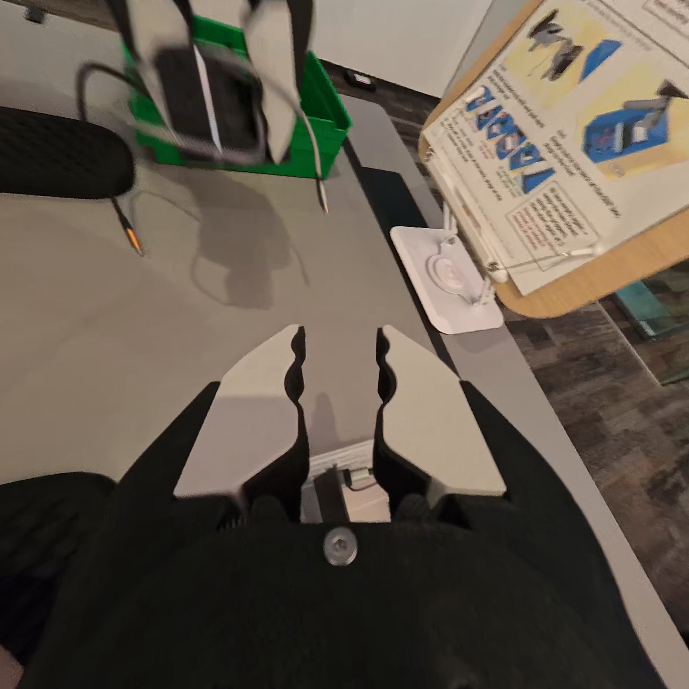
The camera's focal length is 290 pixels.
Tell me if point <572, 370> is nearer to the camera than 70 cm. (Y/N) N.
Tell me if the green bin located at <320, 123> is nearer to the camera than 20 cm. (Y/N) N.
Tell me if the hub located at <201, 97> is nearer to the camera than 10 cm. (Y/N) N.
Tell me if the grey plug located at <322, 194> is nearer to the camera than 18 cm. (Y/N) N.
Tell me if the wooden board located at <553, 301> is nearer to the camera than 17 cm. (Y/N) N.
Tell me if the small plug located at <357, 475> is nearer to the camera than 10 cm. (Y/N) N.
